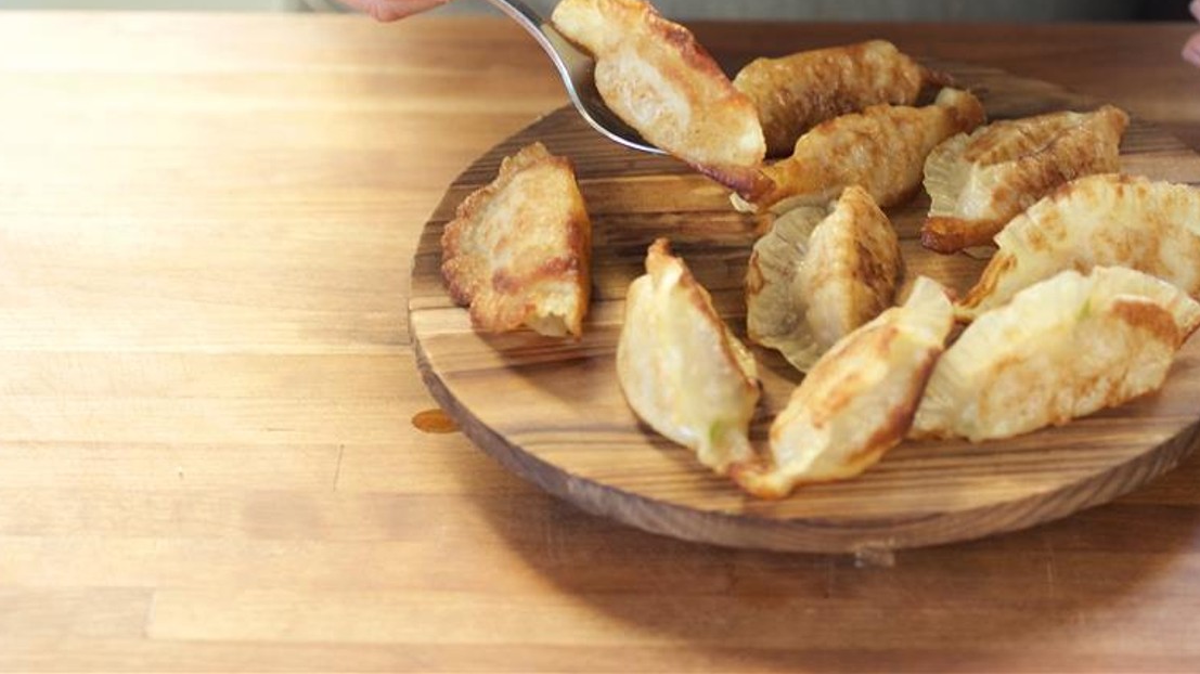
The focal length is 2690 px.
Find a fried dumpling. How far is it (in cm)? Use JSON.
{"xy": [1058, 355], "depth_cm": 79.7}
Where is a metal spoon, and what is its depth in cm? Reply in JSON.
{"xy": [541, 28], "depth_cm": 94.2}
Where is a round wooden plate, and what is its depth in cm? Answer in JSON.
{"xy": [898, 491], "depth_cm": 78.0}
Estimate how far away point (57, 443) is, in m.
0.853
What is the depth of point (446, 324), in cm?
84.7
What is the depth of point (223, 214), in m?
0.979
